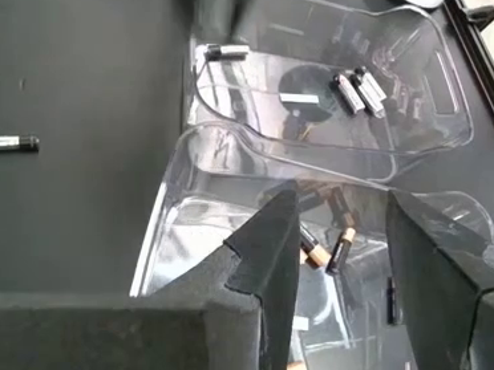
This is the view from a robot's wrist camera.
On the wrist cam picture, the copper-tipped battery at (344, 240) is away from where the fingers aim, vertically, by 16.4 cm down.
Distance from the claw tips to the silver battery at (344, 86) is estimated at 37.8 cm.
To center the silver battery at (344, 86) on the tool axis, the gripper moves 3.8 cm right and 6.0 cm down.
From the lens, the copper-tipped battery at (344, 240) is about 37.8 cm away.
